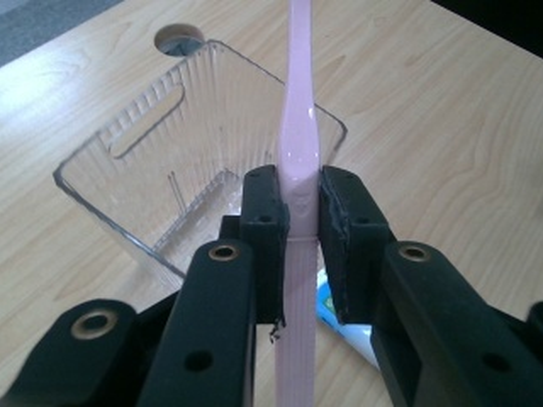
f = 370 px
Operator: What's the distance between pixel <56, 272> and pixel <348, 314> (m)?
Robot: 0.232 m
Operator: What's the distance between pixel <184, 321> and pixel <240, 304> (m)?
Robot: 0.009 m
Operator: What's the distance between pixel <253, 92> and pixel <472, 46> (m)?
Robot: 0.306 m
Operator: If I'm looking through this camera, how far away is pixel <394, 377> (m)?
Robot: 0.073 m
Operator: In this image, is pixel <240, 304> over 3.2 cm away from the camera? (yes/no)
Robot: yes
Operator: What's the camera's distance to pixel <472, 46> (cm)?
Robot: 38.8 cm
